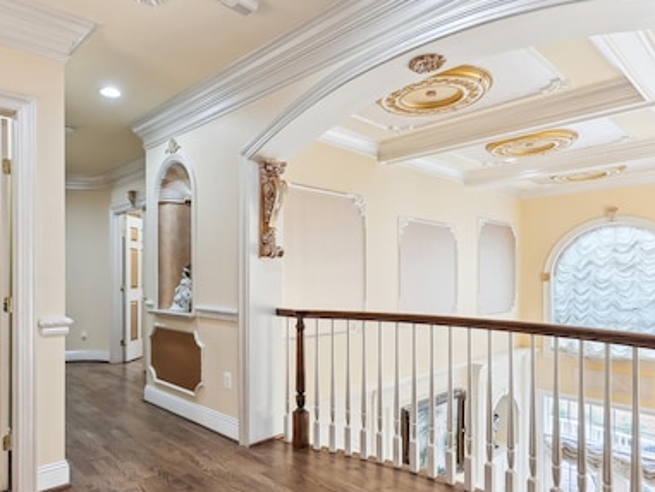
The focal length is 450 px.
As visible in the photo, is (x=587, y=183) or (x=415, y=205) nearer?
(x=415, y=205)

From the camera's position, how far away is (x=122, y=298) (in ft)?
19.7

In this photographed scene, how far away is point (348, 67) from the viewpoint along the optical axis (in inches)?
100

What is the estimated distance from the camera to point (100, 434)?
3157 millimetres

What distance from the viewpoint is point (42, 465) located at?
7.43 feet

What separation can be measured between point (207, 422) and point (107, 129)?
293cm

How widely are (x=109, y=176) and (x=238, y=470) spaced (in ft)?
15.6

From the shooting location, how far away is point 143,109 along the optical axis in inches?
150

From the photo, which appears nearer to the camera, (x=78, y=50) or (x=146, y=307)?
(x=78, y=50)

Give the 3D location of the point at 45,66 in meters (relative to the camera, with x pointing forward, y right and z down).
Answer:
(2.45, -1.58, -0.99)

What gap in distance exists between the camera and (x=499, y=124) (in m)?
4.22

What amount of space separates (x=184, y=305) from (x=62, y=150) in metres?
1.74

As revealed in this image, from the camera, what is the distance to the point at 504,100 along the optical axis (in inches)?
154

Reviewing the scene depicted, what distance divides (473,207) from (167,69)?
4832mm

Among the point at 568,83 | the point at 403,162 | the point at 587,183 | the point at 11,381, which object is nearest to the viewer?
the point at 11,381

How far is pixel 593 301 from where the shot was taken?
7.12 meters

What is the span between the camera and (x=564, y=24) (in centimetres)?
202

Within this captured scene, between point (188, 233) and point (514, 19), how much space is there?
9.84 ft

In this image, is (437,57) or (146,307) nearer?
(437,57)

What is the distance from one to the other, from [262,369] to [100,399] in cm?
203

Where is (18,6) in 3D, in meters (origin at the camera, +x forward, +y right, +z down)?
(2.25, -1.58, -1.22)

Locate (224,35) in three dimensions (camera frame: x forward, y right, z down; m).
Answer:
(2.75, -0.63, -1.25)

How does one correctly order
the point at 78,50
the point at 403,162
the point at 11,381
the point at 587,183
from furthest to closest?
the point at 587,183 → the point at 403,162 → the point at 78,50 → the point at 11,381
